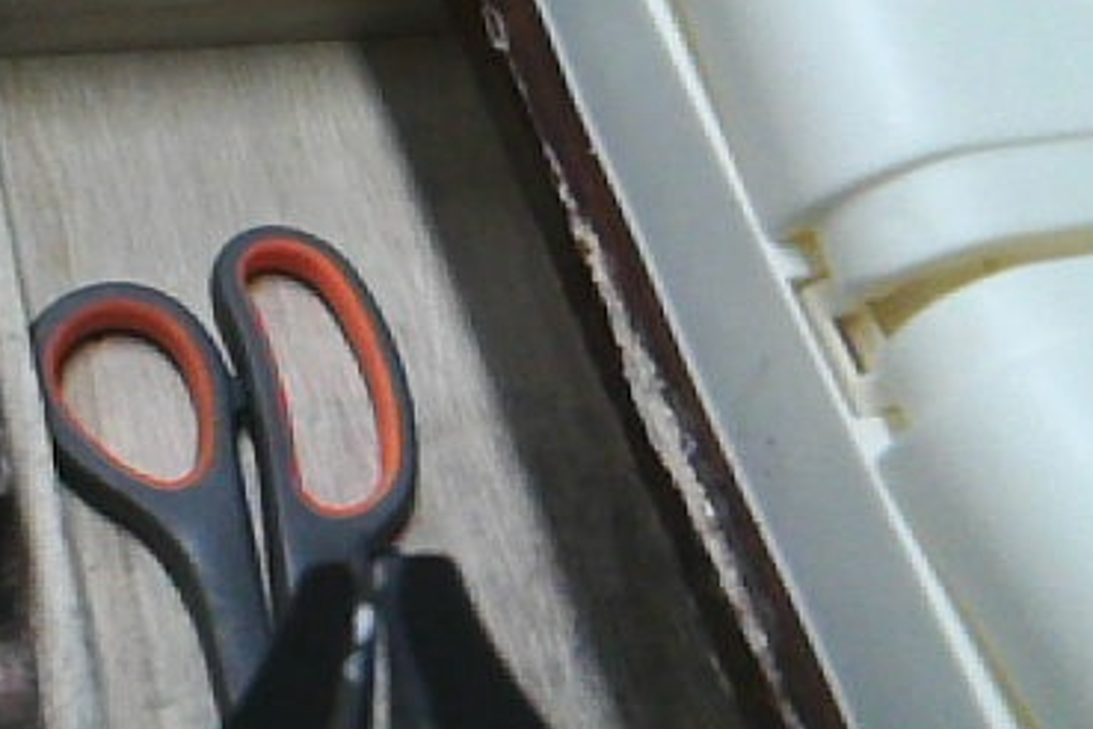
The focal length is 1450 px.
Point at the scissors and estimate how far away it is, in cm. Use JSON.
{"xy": [185, 517], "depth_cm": 26.5}
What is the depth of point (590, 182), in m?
0.237
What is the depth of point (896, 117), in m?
0.193
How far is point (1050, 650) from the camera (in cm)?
17.2
